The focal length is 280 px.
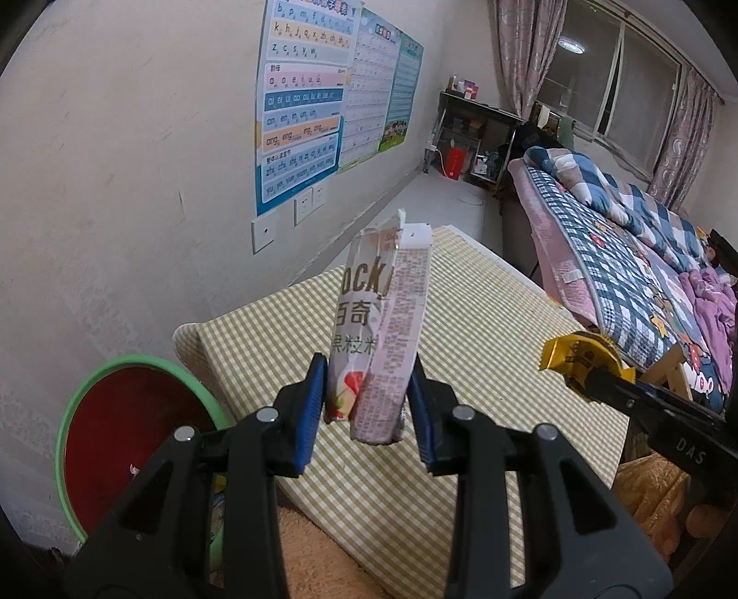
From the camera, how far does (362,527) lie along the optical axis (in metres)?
0.18

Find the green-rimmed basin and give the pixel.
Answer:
(74, 406)

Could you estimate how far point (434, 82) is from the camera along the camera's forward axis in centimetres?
152.6

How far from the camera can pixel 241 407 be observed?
25.3 cm

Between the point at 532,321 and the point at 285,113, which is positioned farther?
the point at 285,113

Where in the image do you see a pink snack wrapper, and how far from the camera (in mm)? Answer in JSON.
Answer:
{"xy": [380, 332], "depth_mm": 112}

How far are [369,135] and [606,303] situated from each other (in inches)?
38.93

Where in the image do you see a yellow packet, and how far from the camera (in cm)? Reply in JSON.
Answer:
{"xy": [578, 357], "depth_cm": 13.9}

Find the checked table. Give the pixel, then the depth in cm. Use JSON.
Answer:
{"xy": [485, 349], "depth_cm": 36.3}

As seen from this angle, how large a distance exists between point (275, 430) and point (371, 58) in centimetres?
104.6

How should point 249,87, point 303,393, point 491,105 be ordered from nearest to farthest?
point 303,393 → point 249,87 → point 491,105

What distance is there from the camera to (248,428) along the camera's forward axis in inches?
2.81

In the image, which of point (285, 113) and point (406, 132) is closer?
point (285, 113)

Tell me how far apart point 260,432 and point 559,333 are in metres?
0.50

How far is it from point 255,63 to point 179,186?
0.897 ft

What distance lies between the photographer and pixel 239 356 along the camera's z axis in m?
0.29

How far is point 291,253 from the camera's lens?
85.1 cm

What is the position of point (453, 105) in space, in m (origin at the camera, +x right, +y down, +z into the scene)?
(0.766, -1.629, 2.028)

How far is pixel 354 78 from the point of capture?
2.306 ft

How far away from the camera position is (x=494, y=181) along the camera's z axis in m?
2.15

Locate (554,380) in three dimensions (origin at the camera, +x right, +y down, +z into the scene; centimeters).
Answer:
(27.6, 13.3, 33.5)
